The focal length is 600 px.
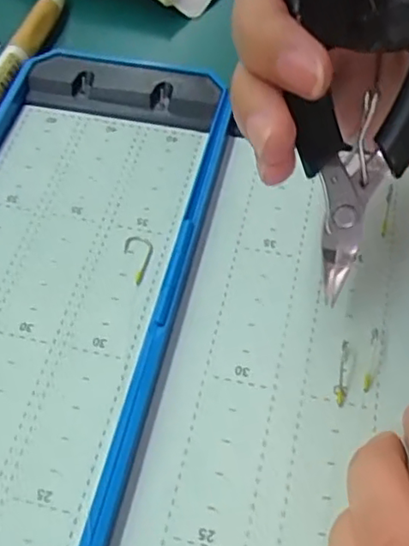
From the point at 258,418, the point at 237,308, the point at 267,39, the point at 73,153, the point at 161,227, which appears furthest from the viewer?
the point at 73,153

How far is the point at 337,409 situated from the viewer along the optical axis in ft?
0.584

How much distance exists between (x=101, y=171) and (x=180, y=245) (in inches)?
2.11

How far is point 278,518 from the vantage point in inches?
6.30

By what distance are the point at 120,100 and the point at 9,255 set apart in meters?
0.084

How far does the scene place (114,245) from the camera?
21.6 cm

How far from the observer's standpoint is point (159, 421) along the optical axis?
17.6 cm

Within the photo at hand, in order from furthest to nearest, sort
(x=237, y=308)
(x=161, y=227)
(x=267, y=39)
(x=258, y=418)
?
(x=161, y=227)
(x=237, y=308)
(x=258, y=418)
(x=267, y=39)

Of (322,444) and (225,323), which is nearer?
(322,444)

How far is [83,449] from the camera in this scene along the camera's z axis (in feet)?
0.565

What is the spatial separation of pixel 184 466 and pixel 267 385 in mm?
36

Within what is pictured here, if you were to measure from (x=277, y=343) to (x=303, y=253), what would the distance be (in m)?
0.037

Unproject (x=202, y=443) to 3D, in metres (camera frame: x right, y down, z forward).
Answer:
(-0.001, 0.051, 0.173)

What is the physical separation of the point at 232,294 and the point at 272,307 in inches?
0.56

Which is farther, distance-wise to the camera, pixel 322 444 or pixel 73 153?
pixel 73 153

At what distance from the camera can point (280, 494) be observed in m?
0.164

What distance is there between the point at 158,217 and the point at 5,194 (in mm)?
60

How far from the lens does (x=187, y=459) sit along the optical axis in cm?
17.0

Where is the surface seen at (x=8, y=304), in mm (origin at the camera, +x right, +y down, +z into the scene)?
(-67, 11, 202)

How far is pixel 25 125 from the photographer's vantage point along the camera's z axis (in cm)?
25.2

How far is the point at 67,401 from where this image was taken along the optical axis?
0.595 feet

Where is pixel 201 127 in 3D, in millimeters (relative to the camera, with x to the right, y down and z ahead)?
(-1, -58, 248)

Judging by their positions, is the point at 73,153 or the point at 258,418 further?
the point at 73,153
